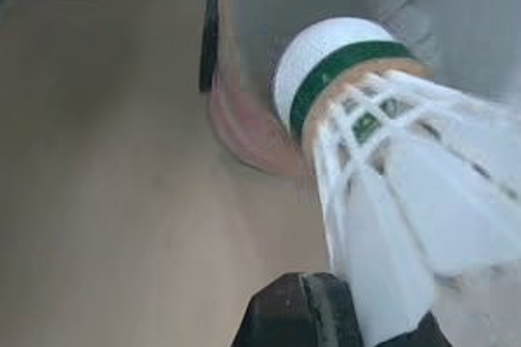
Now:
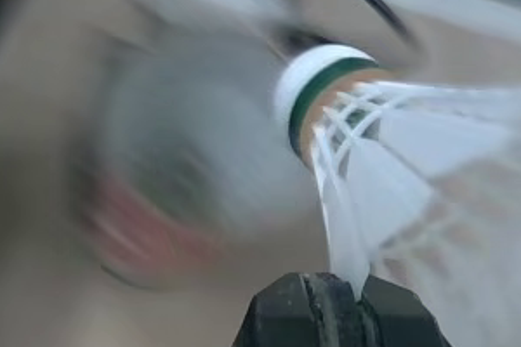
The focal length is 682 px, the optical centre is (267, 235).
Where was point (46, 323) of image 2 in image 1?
[147, 206]
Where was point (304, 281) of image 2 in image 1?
on the gripper
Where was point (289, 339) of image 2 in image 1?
on the gripper
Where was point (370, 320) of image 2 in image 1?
on the gripper
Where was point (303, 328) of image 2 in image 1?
on the gripper
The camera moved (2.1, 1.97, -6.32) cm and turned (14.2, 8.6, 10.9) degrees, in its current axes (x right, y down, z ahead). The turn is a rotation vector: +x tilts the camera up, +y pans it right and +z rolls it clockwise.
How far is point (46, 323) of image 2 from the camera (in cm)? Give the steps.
In image 1: (147, 206)
Lens distortion: small
With the camera's turn undone = (147, 206) rotated by (-14.2, -8.6, -10.9) degrees = (47, 414)
Shift in y = 414 − 323 = 91 px
Pixels from centre = 414 − 235 = 179 px
Depth = (focal length × move down − pixels from centre × move ahead) / shift = (682 × 1.97 − 179 × (-6.32)) / 91 = (1343.54 − (-1131.28)) / 91 = 2474.82 / 91 = 27.2 cm
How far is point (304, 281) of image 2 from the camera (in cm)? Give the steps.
In image 1: it moves with the camera, so can't triangulate
Depth by eye ≈ 8.4 cm
